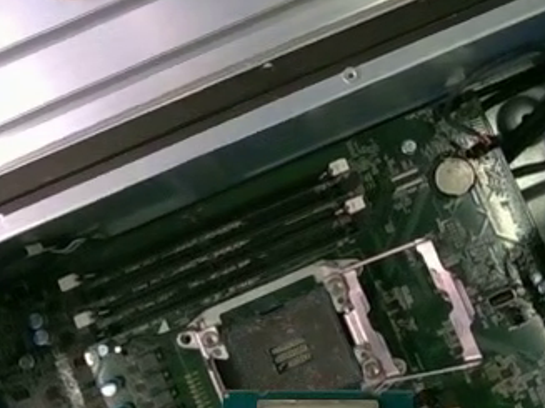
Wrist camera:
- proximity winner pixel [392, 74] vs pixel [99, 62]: pixel [392, 74]
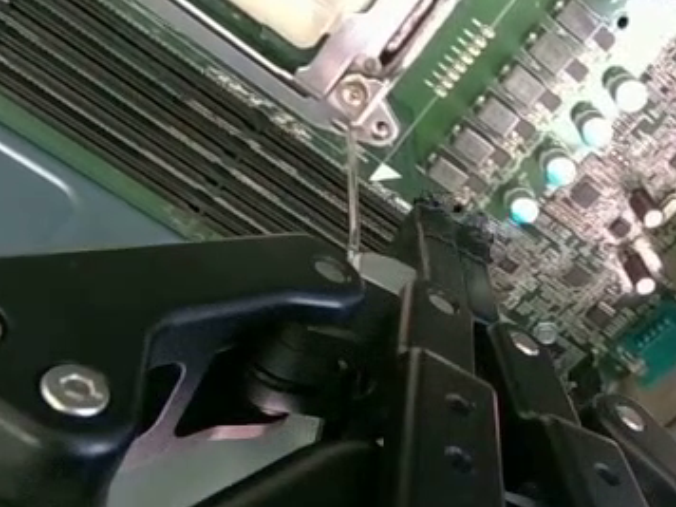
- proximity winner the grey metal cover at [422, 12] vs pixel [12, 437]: pixel [12, 437]
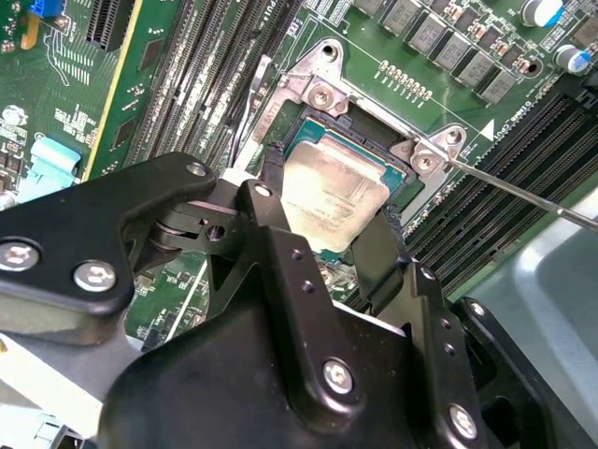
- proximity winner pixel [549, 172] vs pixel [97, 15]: pixel [97, 15]
